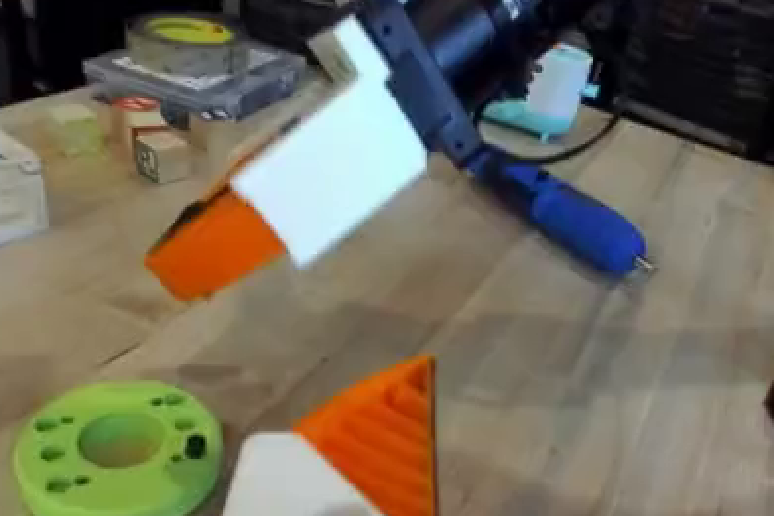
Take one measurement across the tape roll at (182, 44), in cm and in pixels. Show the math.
Real size: about 10.1 cm
Edge pixels: (129, 45), (241, 45)
Size in the image = 241 - 129 = 112 px
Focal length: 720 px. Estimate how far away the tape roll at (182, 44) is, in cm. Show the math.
Depth = focal length * real size / size in the image = 720 * 10.1 / 112 = 64.9 cm
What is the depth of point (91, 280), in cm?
45.6
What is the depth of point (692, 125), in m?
1.792
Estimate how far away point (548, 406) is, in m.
0.442
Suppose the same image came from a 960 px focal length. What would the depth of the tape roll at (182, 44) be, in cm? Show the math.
Depth = focal length * real size / size in the image = 960 * 10.1 / 112 = 86.6 cm
